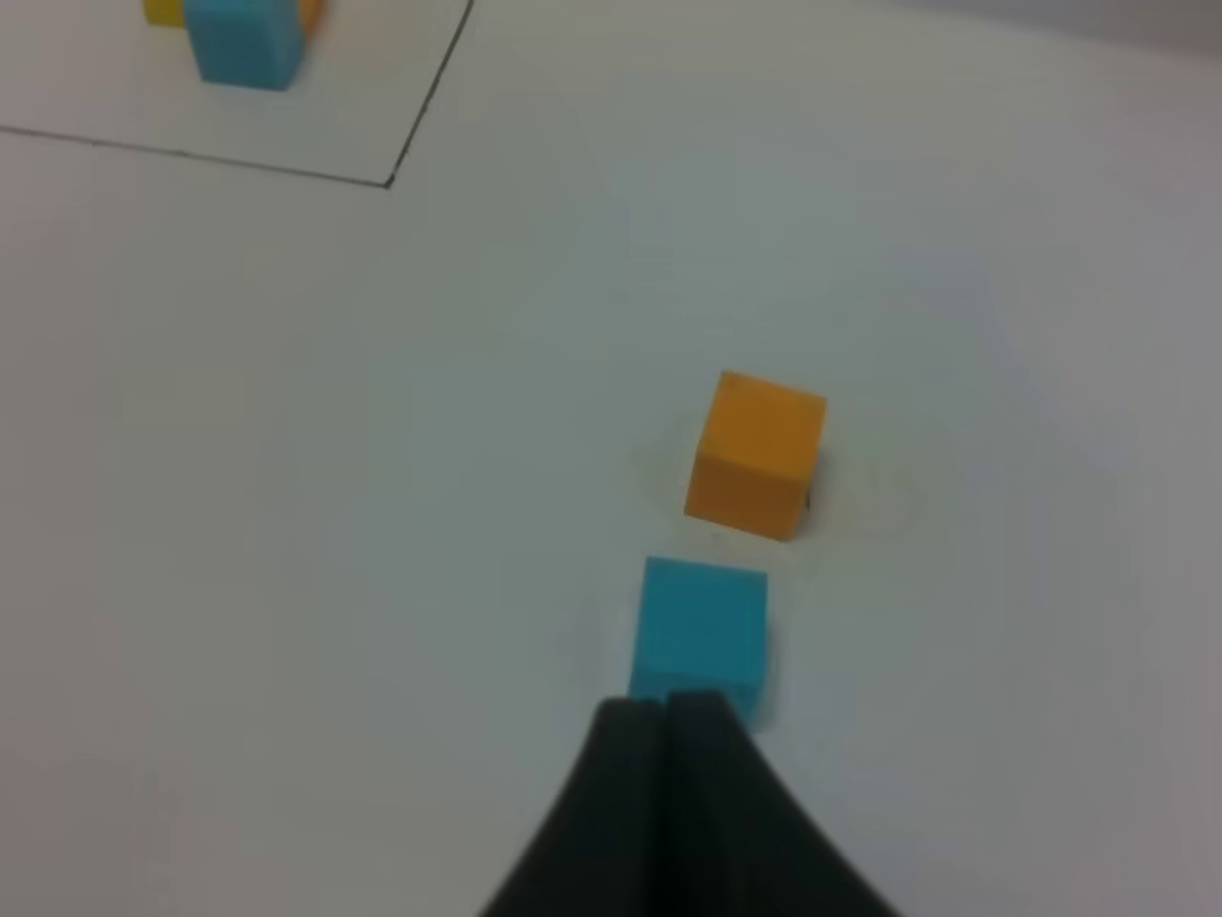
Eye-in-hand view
With respect to the blue cube at [701, 629], what is the relative position of the orange cube at [757, 449] along the camera's left/right, up/down and forward/back axes?
[A] 0.022 metres to the left, then 0.056 metres up, then 0.043 metres forward [B] 0.022 metres to the right, then 0.056 metres down, then 0.043 metres forward [C] 0.022 metres to the left, then 0.056 metres down, then 0.043 metres forward [D] 0.022 metres to the right, then 0.056 metres up, then 0.043 metres forward
Answer:
D
Is the orange cube at [757, 449] too wide to fit between gripper fingers that open to 0.08 metres?
[A] Yes [B] No
Answer:
B
